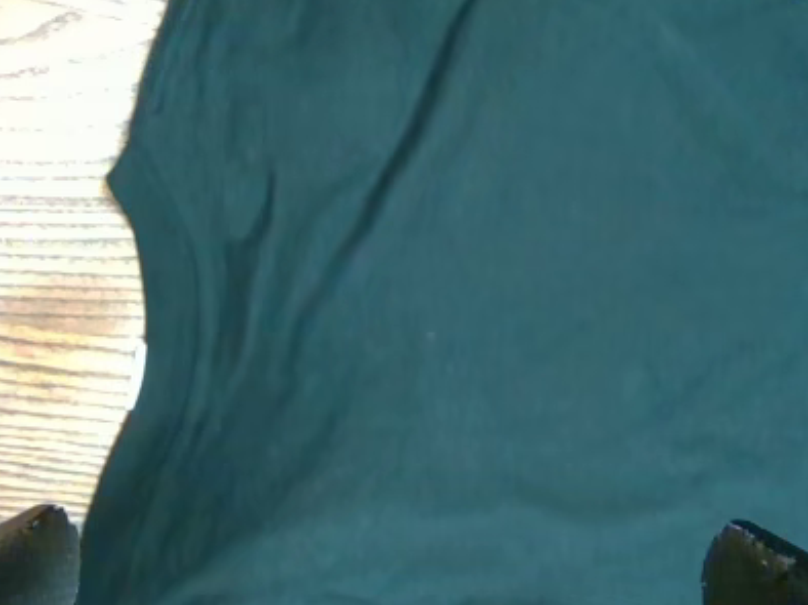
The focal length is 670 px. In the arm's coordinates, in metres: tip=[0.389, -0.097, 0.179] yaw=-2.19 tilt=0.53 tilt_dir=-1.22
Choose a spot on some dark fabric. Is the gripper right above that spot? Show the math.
Dark fabric: at (587, 212)
Spot straight below the gripper: (250, 381)
Offset right in the image ≈ 0.157 m
Offset up in the image ≈ 0.076 m
Image right, in the arm's axes = (cos(yaw), sin(yaw)) = (cos(-2.19), sin(-2.19)) = (-0.580, -0.814)
Image up, in the arm's axes = (-sin(yaw), cos(yaw)) = (0.814, -0.580)
Move = offset right × image right + offset up × image up = 0.157 × (-0.580, -0.814) + 0.076 × (0.814, -0.580) = (-0.029, -0.172) m
Goal = tip + move = (0.389, -0.097) + (-0.029, -0.172) = (0.360, -0.269) m
Length of the move = √((-0.029)² + (-0.172)²) = 0.174 m
Lined up (within 0.02 m)? 0.174 ≥ 0.02, so no
